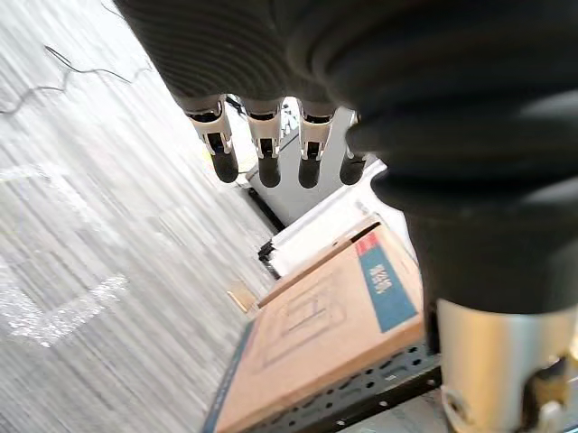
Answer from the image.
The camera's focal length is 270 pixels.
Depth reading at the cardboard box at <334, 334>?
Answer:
58.2 centimetres
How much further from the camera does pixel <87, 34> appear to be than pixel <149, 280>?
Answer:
45.2 centimetres
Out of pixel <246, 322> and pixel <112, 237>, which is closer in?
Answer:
Pixel <112, 237>
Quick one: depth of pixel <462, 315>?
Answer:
5.9 centimetres
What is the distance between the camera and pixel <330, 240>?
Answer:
106.1 centimetres
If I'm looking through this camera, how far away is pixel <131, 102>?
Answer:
125.9 centimetres
